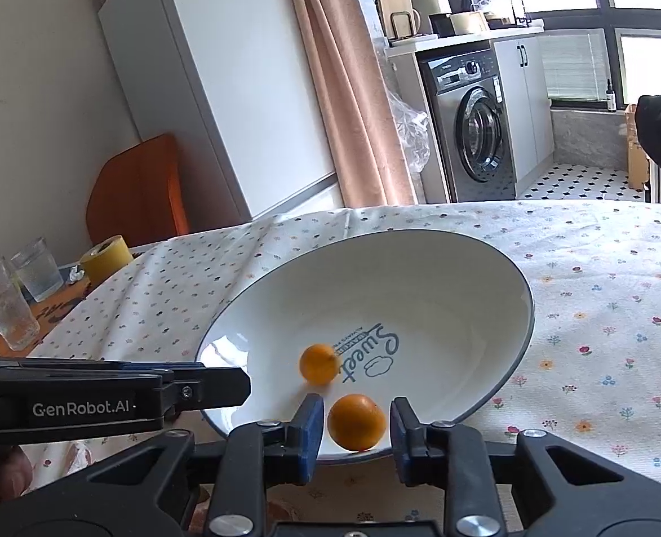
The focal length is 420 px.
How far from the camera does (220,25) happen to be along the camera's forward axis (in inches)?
36.20

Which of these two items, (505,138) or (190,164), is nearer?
(190,164)

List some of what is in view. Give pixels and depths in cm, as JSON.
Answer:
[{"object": "small orange fruit", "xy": [318, 363], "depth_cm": 24.1}, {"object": "orange chair", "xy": [140, 196], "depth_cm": 118.2}, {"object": "white plate", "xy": [456, 275], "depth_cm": 27.2}, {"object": "yellow tape roll", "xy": [106, 258], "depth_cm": 55.8}]

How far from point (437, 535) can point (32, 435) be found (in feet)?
0.357

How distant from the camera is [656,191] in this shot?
2.758ft

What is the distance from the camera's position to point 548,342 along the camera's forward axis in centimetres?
22.1

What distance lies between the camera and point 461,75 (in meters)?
1.574

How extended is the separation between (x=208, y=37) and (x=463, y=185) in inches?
47.03

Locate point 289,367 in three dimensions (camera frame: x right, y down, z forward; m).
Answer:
(-0.027, 0.064, 0.270)

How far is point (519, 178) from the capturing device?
2.052 meters

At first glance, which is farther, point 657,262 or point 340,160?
point 340,160

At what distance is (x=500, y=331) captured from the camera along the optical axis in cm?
21.3

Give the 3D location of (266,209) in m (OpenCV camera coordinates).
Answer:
(-0.171, -0.158, 1.115)

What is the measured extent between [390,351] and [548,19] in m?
2.713

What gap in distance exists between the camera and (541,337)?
0.741ft

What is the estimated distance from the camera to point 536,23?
2.040m

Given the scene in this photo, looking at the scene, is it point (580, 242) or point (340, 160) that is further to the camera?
point (340, 160)

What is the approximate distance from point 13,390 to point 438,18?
2.167 m
